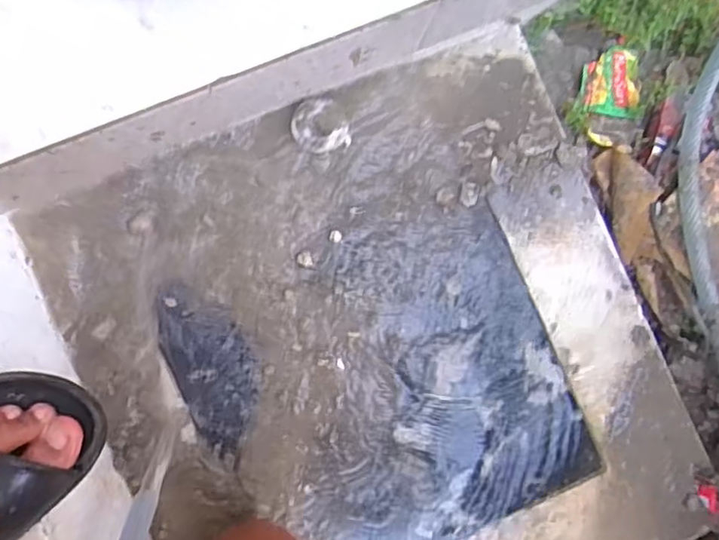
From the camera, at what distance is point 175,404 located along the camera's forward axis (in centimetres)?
55.2

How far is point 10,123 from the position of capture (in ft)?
1.277

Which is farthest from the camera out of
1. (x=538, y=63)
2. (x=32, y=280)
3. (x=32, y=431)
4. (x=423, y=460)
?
(x=538, y=63)

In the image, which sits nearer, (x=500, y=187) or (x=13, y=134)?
(x=13, y=134)

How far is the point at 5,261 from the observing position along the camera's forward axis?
1.605ft

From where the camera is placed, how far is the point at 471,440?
583 millimetres

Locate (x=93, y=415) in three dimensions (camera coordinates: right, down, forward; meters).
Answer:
(-0.168, 0.092, 0.379)

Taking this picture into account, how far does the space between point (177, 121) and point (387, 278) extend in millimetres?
238

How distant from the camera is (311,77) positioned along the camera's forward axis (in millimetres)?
478

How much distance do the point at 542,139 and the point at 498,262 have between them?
0.130 metres

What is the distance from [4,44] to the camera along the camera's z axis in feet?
1.297

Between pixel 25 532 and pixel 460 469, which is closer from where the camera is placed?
pixel 25 532

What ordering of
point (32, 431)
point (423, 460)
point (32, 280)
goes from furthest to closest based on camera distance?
point (423, 460) > point (32, 280) > point (32, 431)

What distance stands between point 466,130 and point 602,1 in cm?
18.8

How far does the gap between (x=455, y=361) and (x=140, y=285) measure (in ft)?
0.995

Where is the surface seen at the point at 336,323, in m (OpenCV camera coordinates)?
(-0.022, 0.051, 0.569)

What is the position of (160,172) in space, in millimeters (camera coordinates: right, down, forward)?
(-181, -89, 547)

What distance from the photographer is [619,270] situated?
60.6 cm

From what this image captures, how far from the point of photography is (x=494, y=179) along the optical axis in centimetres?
58.8

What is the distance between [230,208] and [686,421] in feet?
1.622

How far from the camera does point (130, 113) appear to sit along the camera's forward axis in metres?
0.400

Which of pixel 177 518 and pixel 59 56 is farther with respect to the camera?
pixel 177 518

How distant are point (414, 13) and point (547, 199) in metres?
0.247
